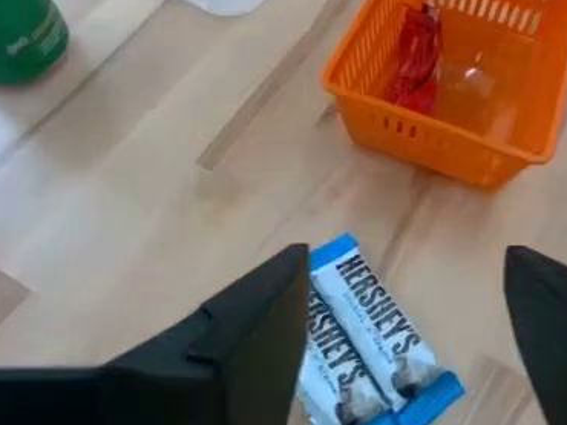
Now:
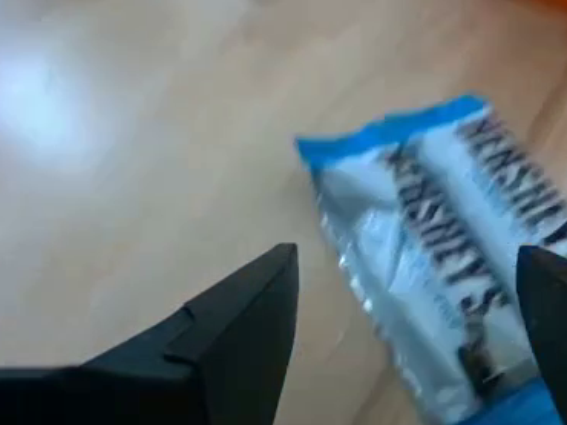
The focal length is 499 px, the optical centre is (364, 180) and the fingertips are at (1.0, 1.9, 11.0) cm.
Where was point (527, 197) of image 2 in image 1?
[377, 307]
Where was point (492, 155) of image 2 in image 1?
[357, 283]
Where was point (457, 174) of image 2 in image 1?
[337, 296]
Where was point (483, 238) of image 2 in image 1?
[352, 337]
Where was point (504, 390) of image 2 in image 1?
out of view
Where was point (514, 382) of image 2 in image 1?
[366, 420]
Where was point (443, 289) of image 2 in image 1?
[328, 370]
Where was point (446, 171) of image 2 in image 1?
[331, 295]
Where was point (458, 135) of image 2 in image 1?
[338, 270]
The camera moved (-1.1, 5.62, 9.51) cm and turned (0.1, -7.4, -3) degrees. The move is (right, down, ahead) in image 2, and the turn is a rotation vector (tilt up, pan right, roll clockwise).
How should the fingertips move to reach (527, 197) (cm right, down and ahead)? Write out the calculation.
In image 1: (377, 307)
Lens distortion: small
Corrected for the turn = (377, 307) rotated by (-0.1, 7.4, 3) degrees = (435, 312)
Disparity in y = 312 - 197 = 115 px
Pixels from centre = 312 - 180 = 132 px
Depth = (focal length * move down - pixels from centre * move ahead) / disparity = (499 * 5.62 - 132 * 9.51) / 115 = (2804.38 - 1255.32) / 115 = 1549.06 / 115 = 13.5 cm
Right of the camera = (x - centre x) * depth / focal length = (527 - 364) * 13.5 / 499 = 4.4 cm
Down from the camera = (y - centre y) * depth / focal length = (197 - 180) * 13.5 / 499 = 0.5 cm
From the fingertips = (right, down, depth) - fingertips = (4.4, 0.5, 13.5) - (1.0, 1.9, 11.0) = (3.4, -1.4, 2.5) cm
Would the fingertips close on that exact spot? no
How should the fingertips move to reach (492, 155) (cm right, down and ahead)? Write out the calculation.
In image 1: (357, 283)
Lens distortion: small
Corrected for the turn = (357, 283) rotated by (-0.1, 7.4, 3) degrees = (416, 286)
Disparity in y = 286 - 155 = 131 px
Pixels from centre = 286 - 180 = 106 px
Depth = (focal length * move down - pixels from centre * move ahead) / disparity = (499 * 5.62 - 106 * 9.51) / 131 = (2804.38 - 1008.06) / 131 = 1796.32 / 131 = 13.7 cm
Right of the camera = (x - centre x) * depth / focal length = (492 - 364) * 13.7 / 499 = 3.5 cm
Down from the camera = (y - centre y) * depth / focal length = (155 - 180) * 13.7 / 499 = -0.7 cm
From the fingertips = (right, down, depth) - fingertips = (3.5, -0.7, 13.7) - (1.0, 1.9, 11.0) = (2.5, -2.6, 2.7) cm
Would the fingertips close on that exact spot? no
